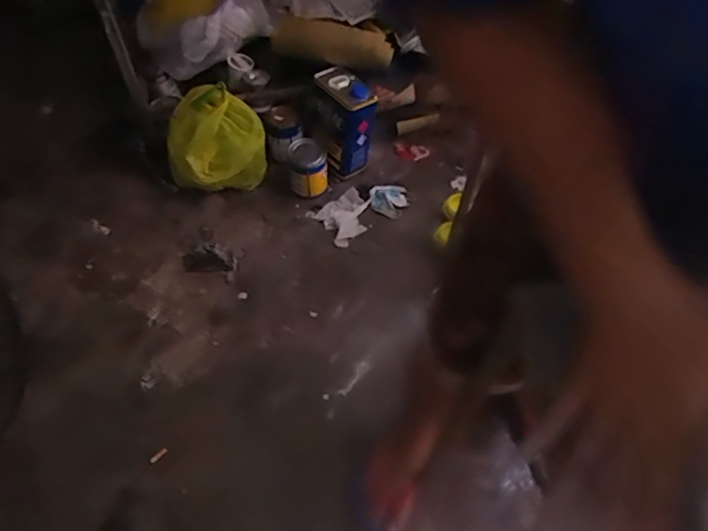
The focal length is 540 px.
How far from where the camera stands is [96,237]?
140.9 centimetres

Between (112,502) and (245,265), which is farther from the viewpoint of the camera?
(245,265)

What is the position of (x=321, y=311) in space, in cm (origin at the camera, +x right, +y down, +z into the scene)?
(-7.7, 10.8, 126.4)

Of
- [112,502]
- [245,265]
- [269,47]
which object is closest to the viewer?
[112,502]

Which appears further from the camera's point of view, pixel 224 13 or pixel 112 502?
pixel 224 13

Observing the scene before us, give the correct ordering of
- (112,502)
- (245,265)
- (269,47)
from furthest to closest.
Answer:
(269,47)
(245,265)
(112,502)

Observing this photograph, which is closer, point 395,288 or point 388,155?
point 395,288

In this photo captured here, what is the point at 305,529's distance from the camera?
0.98m

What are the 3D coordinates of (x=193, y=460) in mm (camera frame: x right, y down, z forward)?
(-322, 392, 1079)

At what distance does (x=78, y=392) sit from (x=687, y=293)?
1173 millimetres

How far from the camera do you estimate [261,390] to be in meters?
1.16

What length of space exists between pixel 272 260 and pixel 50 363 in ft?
1.77

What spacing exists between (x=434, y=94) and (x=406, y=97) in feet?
0.30

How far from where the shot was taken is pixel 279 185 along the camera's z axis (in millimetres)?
1455

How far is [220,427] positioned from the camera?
1119 millimetres

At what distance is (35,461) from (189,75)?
990mm

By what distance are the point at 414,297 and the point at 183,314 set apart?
54.8 cm

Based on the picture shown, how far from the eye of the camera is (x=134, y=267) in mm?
1348

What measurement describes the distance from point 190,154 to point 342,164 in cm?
40.3

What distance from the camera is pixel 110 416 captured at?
112.3 cm

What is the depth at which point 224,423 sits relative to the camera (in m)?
1.12

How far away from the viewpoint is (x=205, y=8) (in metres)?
1.66

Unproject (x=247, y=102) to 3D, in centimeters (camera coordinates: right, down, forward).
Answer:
(-29.2, -44.4, 146.8)
